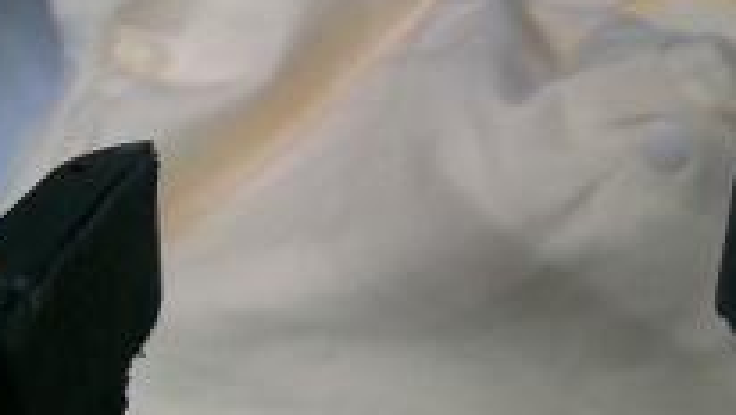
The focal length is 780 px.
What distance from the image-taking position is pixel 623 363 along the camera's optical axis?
0.601 ft

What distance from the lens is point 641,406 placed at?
18.2 cm

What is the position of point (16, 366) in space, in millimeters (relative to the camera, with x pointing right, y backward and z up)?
(-27, -61, -12)

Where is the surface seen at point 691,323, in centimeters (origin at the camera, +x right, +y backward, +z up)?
(7.3, -17.9, -2.6)

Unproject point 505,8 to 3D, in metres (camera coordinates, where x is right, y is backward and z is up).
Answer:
(0.038, -0.208, 0.054)

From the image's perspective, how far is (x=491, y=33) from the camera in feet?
0.661

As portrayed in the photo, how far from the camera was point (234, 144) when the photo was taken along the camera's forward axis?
20.7 centimetres

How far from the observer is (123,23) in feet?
0.682

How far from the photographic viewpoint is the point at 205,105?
0.660 ft

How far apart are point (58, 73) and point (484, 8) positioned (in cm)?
17.0

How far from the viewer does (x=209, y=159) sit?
207mm

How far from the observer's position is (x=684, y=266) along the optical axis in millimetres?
176

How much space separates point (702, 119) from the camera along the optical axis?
173mm
